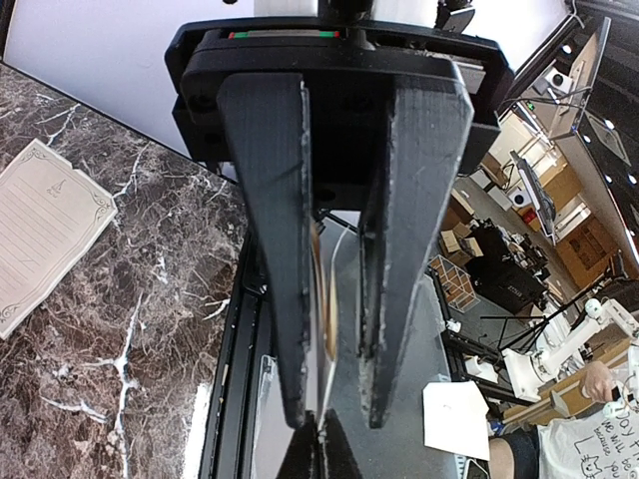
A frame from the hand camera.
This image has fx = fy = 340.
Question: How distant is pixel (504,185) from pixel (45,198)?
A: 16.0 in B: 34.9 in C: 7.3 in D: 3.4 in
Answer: B

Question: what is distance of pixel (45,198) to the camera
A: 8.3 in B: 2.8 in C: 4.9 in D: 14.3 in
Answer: D

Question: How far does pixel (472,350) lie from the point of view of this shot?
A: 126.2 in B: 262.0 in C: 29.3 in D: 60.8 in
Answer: C

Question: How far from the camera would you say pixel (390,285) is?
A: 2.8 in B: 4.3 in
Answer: A

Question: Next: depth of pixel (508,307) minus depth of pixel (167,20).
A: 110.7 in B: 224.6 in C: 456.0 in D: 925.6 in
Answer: A

